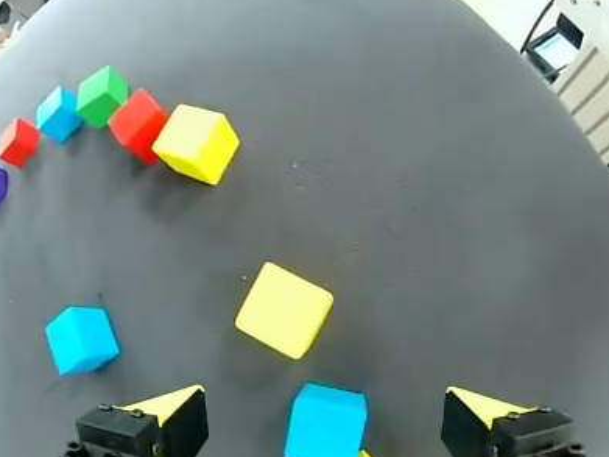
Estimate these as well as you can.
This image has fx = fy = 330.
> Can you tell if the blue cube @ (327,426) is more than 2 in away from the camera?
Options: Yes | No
Yes
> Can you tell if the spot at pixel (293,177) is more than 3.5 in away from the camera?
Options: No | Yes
Yes
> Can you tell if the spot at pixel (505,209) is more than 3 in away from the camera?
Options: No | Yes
Yes
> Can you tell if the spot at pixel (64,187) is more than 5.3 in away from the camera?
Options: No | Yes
Yes
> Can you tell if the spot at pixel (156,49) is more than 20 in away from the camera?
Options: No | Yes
No
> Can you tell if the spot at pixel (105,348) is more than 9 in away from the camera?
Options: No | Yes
No
